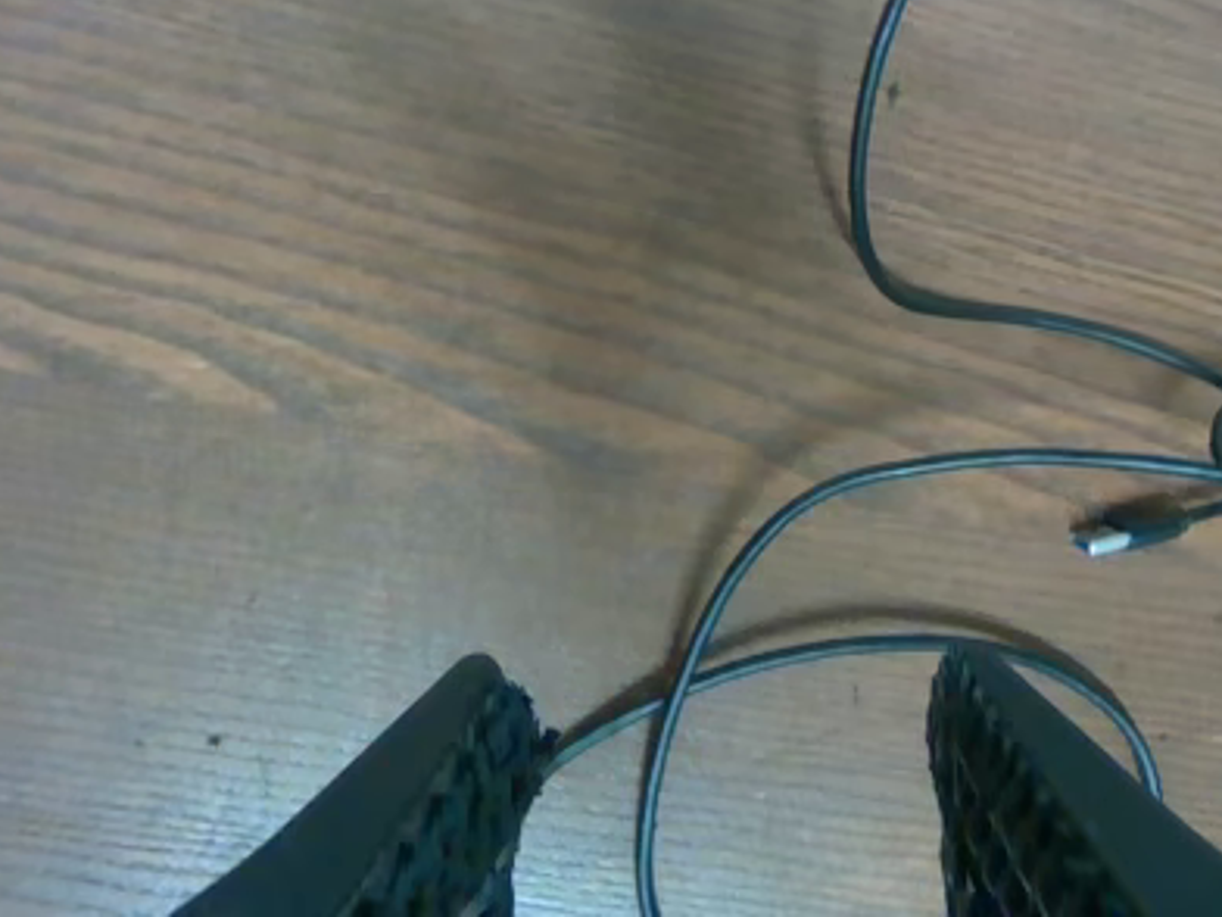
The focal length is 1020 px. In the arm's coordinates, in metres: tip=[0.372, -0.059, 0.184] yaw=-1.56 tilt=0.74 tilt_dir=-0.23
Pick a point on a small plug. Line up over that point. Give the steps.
Small plug: at (1145, 522)
Spot straight below the gripper: (568, 655)
Gap right in the picture ≈ 0.176 m
Gap up in the picture ≈ 0.041 m
Picture right, in the arm's axes = (cos(yaw), sin(yaw)) = (cos(-1.56), sin(-1.56)) = (0.011, -1.000)
Picture up, in the arm's axes = (-sin(yaw), cos(yaw)) = (1.000, 0.011)
Move = gap right × picture right + gap up × picture up = 0.176 × (0.011, -1.000) + 0.041 × (1.000, 0.011) = (0.043, -0.176) m
Target = tip + move = (0.372, -0.059) + (0.043, -0.176) = (0.415, -0.235) m
Length of the move = √(0.043² + (-0.176)²) = 0.181 m
Lined up to begin with (within 0.02 m)? 0.181 ≥ 0.02, so no
